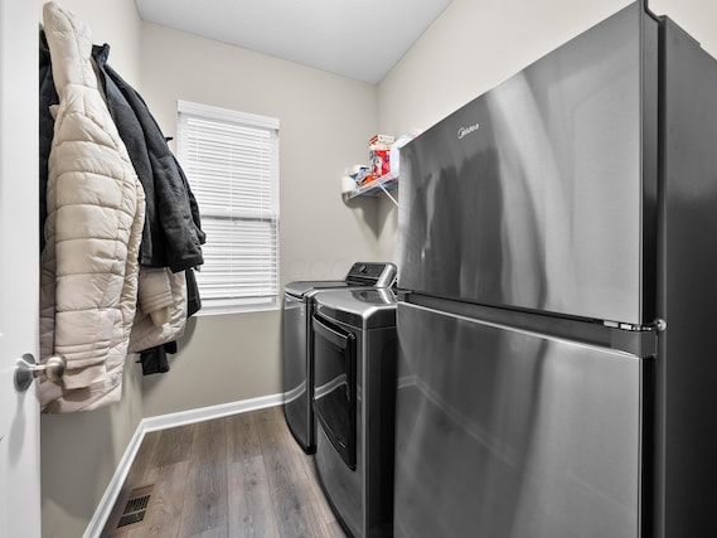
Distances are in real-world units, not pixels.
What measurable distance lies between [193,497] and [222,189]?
6.34 ft

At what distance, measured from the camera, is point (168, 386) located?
2.27 meters

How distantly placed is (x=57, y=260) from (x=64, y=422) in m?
0.71

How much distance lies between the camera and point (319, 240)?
8.84 ft

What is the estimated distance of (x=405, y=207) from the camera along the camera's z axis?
43.5 inches

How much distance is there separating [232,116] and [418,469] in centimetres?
254

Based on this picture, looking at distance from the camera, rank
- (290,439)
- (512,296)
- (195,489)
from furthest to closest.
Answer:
(290,439) → (195,489) → (512,296)

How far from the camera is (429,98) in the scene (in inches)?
86.6

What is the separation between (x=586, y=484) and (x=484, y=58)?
1.97 meters

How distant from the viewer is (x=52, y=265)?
0.87 m

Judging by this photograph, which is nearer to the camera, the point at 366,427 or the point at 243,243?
the point at 366,427

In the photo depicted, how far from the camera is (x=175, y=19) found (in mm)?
2148

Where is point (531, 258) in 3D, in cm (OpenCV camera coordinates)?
(35, -2, 63)

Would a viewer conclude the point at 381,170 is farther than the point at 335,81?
No

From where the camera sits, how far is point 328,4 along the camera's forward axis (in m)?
1.96

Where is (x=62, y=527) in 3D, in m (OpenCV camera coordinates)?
(-1.04, 0.91, 1.15)

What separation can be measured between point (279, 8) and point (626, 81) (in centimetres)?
223

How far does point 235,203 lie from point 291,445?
5.78ft

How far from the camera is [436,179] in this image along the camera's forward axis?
3.05 ft

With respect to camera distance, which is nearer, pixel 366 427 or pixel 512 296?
pixel 512 296

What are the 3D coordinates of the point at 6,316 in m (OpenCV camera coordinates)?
(-0.63, 0.09, 0.59)

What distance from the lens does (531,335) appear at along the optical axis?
2.06 feet

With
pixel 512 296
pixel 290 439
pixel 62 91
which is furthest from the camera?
pixel 290 439
